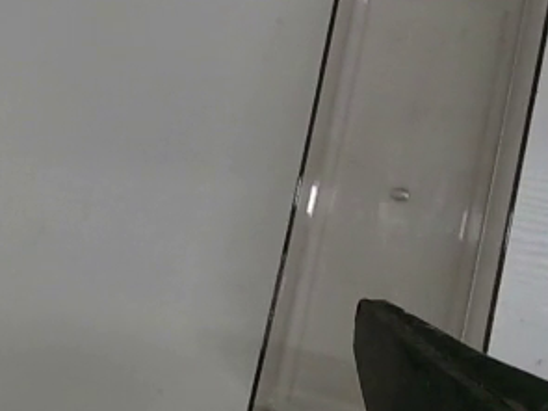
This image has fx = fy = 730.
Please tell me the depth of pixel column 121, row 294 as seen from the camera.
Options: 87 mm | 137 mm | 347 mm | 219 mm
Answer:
347 mm
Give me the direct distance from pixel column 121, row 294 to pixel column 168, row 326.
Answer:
28 mm
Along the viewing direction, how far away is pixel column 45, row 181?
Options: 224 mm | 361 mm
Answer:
361 mm
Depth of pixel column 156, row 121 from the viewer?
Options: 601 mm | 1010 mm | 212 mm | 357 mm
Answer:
357 mm
